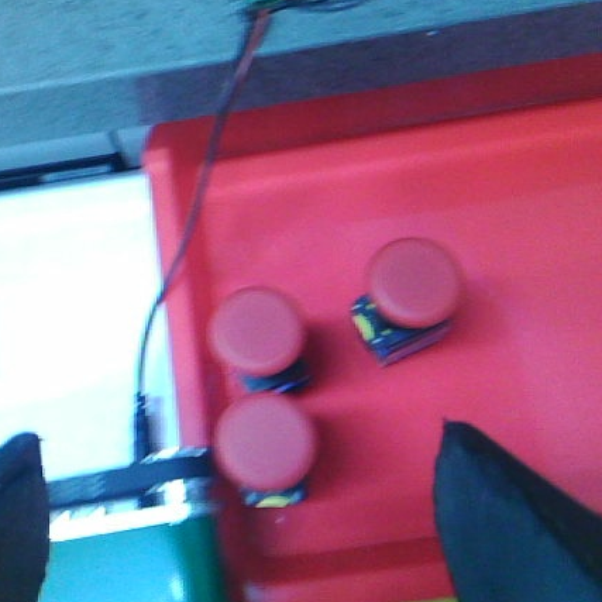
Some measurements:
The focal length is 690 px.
[request] Ignoring left-right and up-down, how far ahead of the fingers along the gripper's pointing direction is the red plastic tray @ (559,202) (centimeters)? Round it. Reply in plain English.
[reply] Estimated 26 cm.
[request] Compared with the jaws, is the red plastic tray on the left or the right? Reply in plain English.
[reply] Looks like right.
